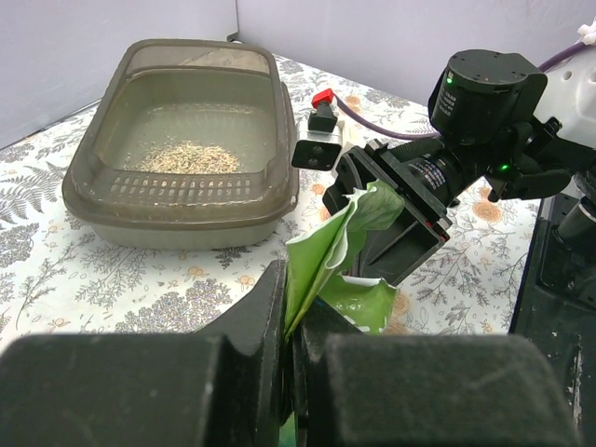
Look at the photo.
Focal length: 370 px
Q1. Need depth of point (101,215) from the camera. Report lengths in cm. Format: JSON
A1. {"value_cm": 36.7}

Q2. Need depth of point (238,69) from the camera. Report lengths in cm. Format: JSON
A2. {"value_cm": 59.4}

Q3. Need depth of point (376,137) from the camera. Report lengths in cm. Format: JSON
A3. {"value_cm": 62.6}

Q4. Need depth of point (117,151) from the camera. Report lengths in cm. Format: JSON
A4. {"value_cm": 51.7}

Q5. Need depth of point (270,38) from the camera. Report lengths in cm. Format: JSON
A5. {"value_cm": 86.2}

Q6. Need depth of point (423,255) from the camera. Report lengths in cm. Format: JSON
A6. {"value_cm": 25.8}

